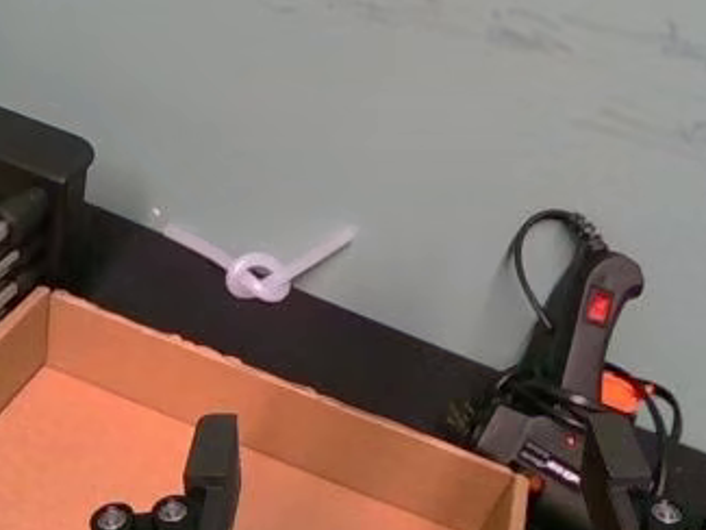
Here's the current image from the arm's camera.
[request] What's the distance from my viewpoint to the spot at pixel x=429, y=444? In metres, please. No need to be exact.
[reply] About 0.32 meters
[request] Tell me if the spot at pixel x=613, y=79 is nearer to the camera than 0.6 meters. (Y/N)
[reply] Y
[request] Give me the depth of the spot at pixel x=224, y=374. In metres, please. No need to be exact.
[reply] About 0.34 meters
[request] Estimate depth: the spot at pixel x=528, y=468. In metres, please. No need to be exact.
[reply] About 0.33 meters
